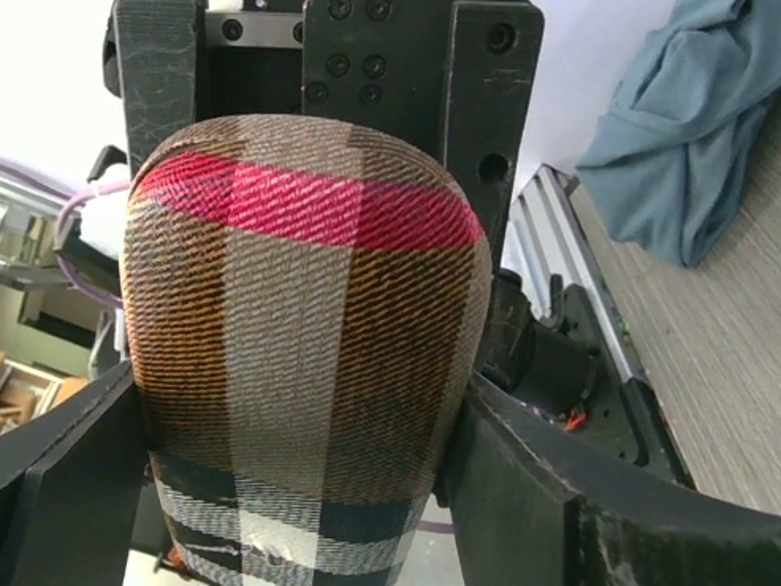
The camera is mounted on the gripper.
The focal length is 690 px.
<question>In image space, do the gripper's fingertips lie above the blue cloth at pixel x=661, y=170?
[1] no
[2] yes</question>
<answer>1</answer>
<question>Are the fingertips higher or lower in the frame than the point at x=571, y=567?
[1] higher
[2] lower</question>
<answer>1</answer>
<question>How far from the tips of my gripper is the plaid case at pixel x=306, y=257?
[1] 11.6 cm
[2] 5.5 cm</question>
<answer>2</answer>
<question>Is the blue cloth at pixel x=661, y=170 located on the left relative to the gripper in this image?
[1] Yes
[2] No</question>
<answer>2</answer>
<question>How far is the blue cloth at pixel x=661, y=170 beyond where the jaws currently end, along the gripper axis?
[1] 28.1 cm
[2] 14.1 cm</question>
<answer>1</answer>
